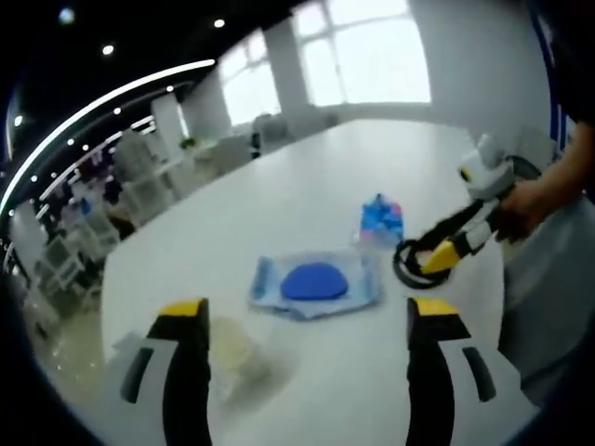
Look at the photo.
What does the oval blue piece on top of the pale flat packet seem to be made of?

Plastic

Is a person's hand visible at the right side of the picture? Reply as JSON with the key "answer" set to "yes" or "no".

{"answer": "yes"}

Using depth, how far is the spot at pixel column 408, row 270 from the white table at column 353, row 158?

63.4 centimetres

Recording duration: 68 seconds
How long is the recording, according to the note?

68 seconds

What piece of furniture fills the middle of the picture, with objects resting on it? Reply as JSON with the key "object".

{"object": "table"}

